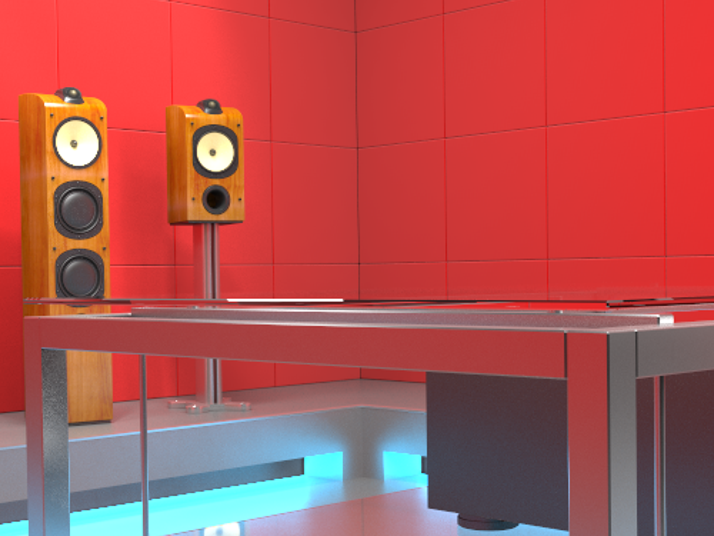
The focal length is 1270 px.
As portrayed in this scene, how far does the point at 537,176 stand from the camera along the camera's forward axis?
485 cm

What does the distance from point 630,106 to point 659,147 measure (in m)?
0.19

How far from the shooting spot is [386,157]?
212 inches

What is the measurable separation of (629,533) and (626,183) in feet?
13.3

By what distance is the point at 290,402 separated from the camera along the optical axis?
14.9 feet

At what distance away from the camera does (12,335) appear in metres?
4.30

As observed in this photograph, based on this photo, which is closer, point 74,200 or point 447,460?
point 447,460

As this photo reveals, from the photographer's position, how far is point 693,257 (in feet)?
14.4

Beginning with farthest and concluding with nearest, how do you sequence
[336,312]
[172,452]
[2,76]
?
[2,76]
[172,452]
[336,312]

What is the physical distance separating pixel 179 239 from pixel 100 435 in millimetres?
1337

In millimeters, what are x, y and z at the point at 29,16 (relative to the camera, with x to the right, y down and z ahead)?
(-1135, -869, 4374)

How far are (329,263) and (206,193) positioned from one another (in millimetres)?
1237

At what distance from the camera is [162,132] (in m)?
4.77

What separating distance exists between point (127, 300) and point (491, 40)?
4247 millimetres

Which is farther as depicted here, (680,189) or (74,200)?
(680,189)

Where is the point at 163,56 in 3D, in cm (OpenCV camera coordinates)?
(-73, -80, 478)

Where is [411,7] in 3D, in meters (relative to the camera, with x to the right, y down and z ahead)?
(0.23, -1.07, 5.29)

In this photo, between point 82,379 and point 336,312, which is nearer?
point 336,312

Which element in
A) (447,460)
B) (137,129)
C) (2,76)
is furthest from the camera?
(137,129)

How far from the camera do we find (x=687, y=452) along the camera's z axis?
94cm

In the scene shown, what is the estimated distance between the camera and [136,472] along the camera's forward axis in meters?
3.71

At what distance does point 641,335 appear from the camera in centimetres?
65

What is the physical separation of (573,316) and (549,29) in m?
4.21
